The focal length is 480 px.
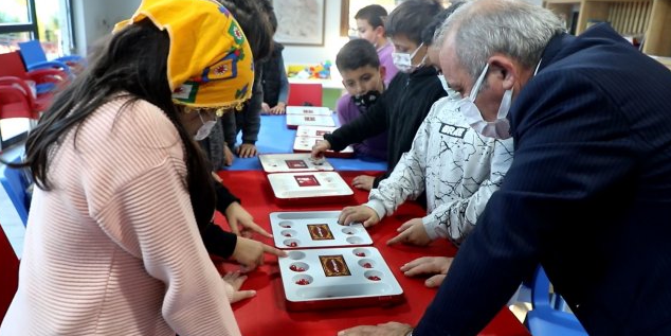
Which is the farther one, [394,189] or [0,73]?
[0,73]

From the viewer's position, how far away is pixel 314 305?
0.89 meters

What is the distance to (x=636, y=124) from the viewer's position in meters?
0.63

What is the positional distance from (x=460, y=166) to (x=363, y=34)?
2.48 meters

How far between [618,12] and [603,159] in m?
4.21

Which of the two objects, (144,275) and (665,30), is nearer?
(144,275)

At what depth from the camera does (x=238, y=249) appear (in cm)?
104

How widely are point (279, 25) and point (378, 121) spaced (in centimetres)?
400

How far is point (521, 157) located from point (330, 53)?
207 inches

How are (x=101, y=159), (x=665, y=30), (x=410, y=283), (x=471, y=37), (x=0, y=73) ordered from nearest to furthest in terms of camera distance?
1. (x=101, y=159)
2. (x=471, y=37)
3. (x=410, y=283)
4. (x=665, y=30)
5. (x=0, y=73)

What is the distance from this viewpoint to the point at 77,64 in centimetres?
70

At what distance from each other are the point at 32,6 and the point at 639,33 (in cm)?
579

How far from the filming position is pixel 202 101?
0.69m

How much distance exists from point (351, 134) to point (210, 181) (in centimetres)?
126

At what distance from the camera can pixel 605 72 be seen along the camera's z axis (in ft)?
2.14

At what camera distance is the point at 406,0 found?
180 cm

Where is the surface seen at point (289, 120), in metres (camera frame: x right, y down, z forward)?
(-0.25, -0.26, 2.62)

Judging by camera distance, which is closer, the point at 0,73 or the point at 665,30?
the point at 665,30

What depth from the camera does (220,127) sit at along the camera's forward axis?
1659 millimetres

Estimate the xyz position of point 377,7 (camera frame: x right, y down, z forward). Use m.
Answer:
(0.31, -1.20, 3.60)

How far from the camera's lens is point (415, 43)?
1781 millimetres

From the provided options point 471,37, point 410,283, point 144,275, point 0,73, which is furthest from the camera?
point 0,73

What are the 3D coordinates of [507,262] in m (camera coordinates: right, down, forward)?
(0.25, 0.14, 0.70)
